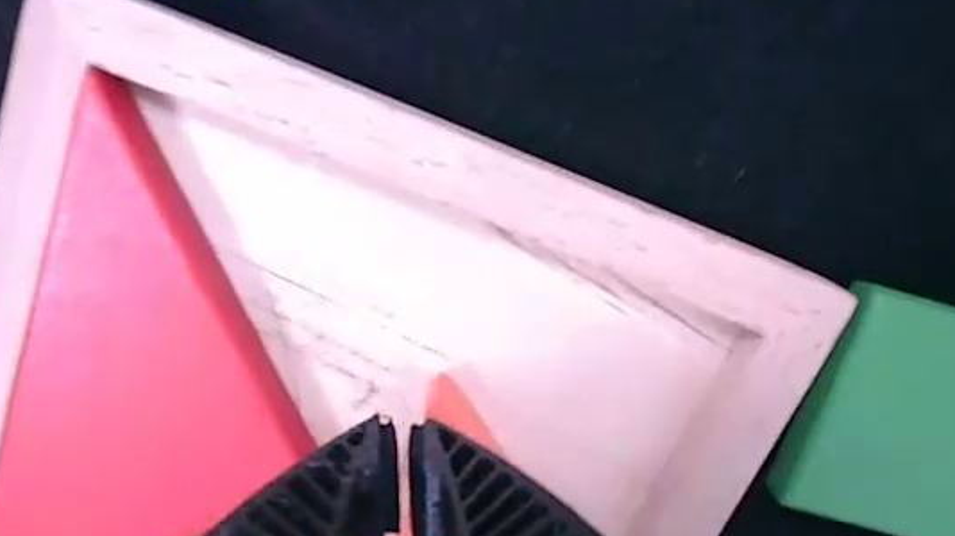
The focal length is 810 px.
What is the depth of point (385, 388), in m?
0.131
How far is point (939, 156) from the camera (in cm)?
12.1
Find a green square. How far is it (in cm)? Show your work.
Pixel: (918, 422)
Edge pixels: (885, 532), (950, 305)
Span in pixels = √((950 - 885)² + (532 - 305)²) = 236 px
True span ≈ 3.7 cm
Distance = focal length × true span / span in pixels = 810 × 3.7 / 236 = 12.7 cm
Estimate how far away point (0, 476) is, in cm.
13.2
